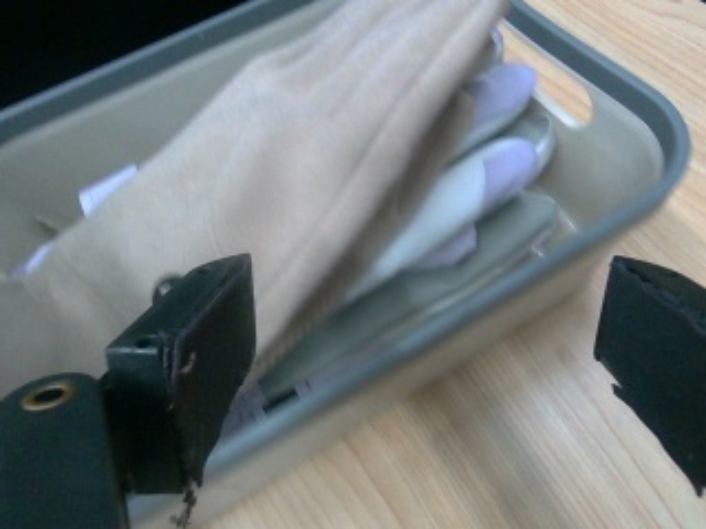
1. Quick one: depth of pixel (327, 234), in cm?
I'd estimate 16.6 centimeters.
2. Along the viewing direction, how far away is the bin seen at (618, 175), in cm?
The depth is 19.5 centimeters.
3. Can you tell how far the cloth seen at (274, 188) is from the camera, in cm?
Roughly 17.6 centimeters from the viewpoint.
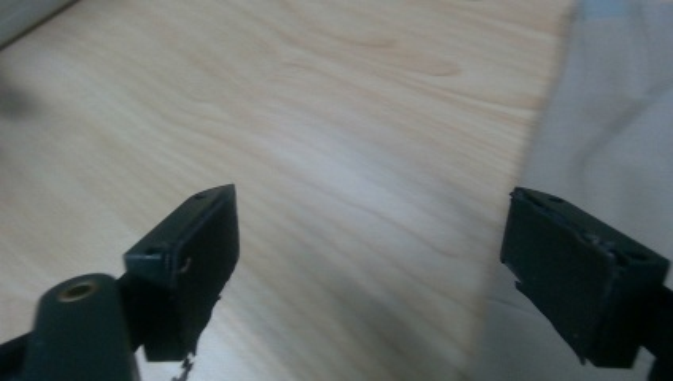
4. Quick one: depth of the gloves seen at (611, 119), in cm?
I'd estimate 16.2 centimeters.
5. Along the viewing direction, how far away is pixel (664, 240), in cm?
The depth is 13.3 centimeters.
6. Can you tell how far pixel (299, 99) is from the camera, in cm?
Roughly 19.1 centimeters from the viewpoint.
